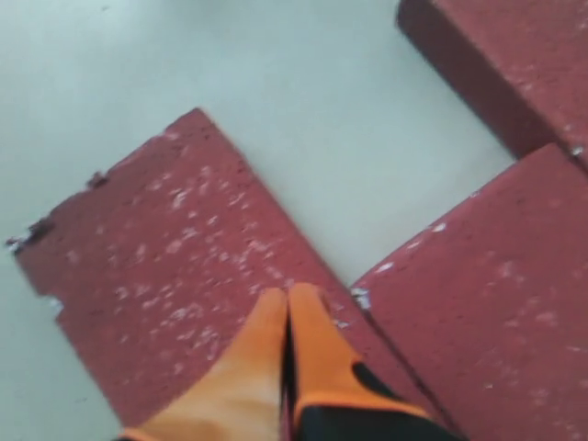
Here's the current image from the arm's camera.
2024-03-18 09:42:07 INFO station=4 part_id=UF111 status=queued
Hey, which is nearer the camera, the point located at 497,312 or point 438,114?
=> The point located at 497,312.
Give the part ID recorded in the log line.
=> The part ID in the log line is UF111.
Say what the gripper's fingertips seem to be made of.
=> They look like they are made of orange plastic or rubber.
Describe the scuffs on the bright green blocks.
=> The blocks are red, not green; their scuffs are whitish.
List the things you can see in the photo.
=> There are several worn red blocks on a pale surface, with orange gripper fingers at the bottom edge.
